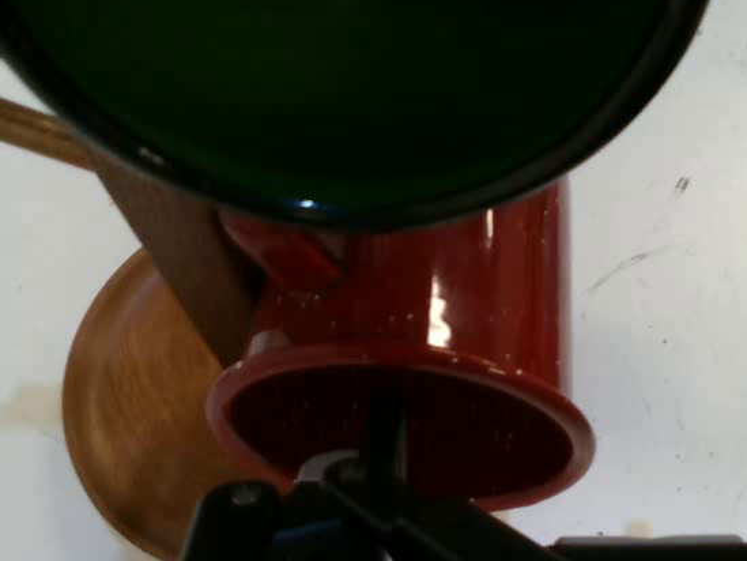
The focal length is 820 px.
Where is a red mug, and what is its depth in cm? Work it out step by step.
Position in the image: (445, 315)
Edge pixels: (224, 373), (567, 342)
Apparent size = √((567 − 224)² + (373 − 342)²) = 344 px
Real size ≈ 8.2 cm
Depth = focal length × real size ÷ apparent size = 820 × 8.2 ÷ 344 = 19.5 cm
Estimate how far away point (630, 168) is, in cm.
35.6
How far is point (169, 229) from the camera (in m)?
0.190
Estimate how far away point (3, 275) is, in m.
0.344
